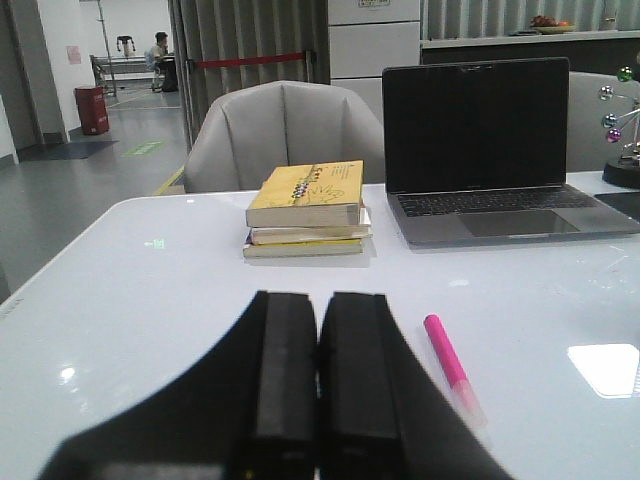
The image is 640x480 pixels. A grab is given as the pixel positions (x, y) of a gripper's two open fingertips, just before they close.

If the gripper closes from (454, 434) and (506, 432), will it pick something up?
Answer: No

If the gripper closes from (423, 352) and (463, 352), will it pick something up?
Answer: Yes

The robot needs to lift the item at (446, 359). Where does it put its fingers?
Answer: [[427, 365], [469, 362]]

